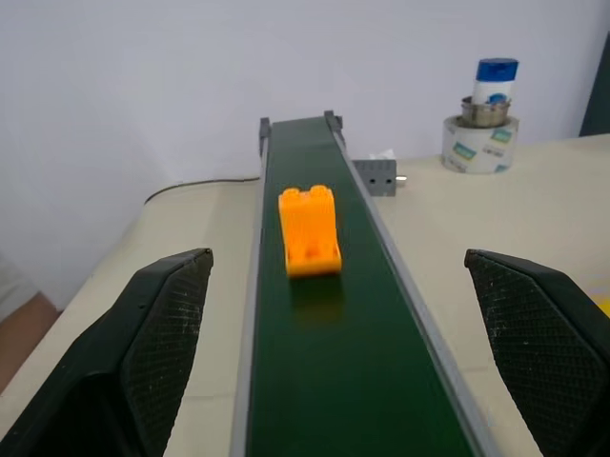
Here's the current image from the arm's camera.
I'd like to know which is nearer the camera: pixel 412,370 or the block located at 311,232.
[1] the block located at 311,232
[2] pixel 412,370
2
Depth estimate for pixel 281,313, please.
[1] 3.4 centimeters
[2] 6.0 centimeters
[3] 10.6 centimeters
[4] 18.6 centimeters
4
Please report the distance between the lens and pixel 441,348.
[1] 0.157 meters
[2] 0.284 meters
1
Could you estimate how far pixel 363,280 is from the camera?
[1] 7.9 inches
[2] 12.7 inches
1
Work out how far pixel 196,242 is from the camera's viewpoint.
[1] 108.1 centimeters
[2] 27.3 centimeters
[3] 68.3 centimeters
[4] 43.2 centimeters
4
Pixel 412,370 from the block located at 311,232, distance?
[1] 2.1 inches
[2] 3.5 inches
2
